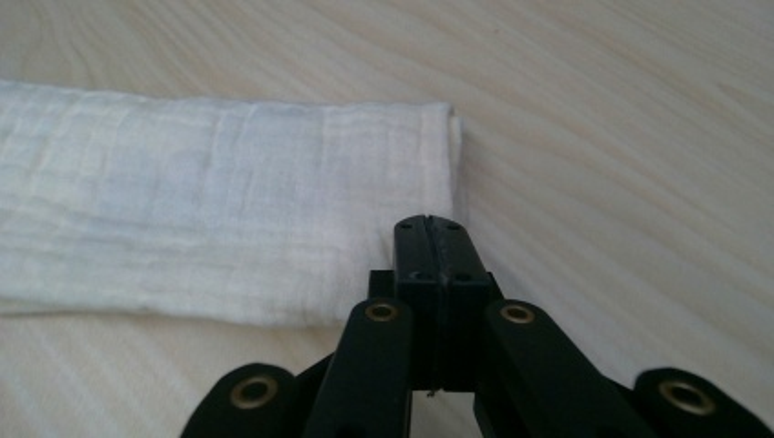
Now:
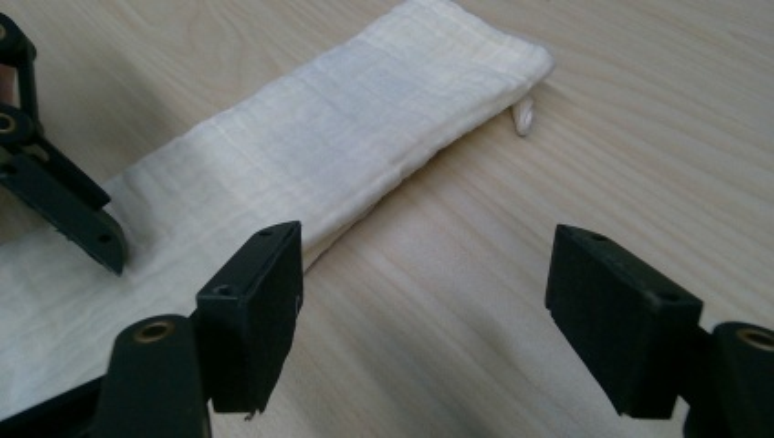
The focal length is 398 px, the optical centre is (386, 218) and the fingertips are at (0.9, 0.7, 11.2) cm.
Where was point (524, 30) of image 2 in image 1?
[460, 74]
